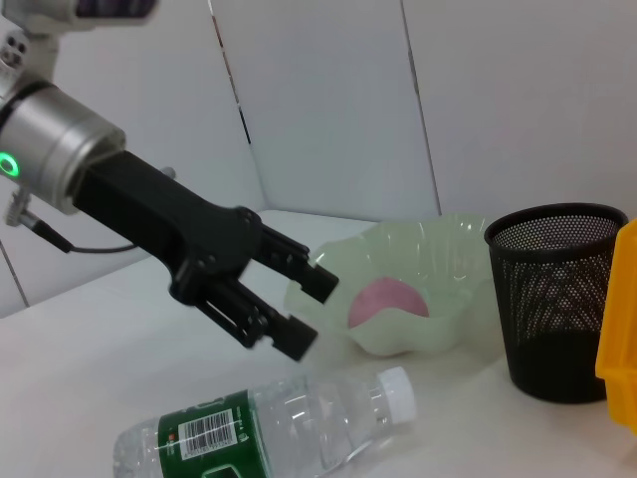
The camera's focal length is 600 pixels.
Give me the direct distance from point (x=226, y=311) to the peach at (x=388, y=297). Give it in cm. about 16.5 centimetres
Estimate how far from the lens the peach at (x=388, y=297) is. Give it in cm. about 47.9 centimetres
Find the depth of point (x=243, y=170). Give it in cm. about 102.2 centimetres
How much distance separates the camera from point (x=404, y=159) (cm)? about 73.9 centimetres
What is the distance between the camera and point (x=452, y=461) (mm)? about 350 millimetres
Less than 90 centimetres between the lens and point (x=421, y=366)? yes
